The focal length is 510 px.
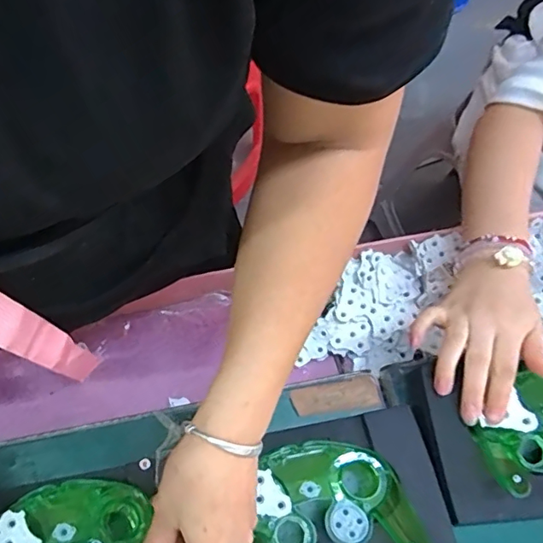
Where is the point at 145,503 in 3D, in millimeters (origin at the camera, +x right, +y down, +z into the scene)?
(-97, 179, 369)

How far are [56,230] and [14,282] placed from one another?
7.6cm

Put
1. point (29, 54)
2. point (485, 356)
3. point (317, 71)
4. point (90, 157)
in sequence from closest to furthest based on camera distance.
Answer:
1. point (29, 54)
2. point (90, 157)
3. point (317, 71)
4. point (485, 356)

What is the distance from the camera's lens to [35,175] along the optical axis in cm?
19.6

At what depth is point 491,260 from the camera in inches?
20.26

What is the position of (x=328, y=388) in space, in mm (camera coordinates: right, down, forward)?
(49, 109, 470)

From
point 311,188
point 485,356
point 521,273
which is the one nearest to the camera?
point 311,188

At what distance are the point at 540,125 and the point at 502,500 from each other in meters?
0.384

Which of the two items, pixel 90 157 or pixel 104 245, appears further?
pixel 104 245

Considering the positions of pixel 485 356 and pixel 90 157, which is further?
pixel 485 356

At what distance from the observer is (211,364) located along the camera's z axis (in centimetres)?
55.5

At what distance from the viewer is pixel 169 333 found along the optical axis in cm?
57.0

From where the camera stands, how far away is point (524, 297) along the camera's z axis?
0.485m

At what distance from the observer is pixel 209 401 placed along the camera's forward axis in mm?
303

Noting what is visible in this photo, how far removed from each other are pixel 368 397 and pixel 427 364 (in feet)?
0.190

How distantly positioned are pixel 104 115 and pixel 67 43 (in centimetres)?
3.1

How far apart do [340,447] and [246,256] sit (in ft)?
0.642

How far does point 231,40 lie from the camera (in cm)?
18.1

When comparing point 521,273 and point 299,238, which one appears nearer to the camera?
point 299,238

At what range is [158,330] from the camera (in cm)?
57.0

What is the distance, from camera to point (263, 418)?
0.310 metres

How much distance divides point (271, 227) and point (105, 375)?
31.9 centimetres

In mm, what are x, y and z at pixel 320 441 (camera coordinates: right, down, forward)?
(38, 141, 418)
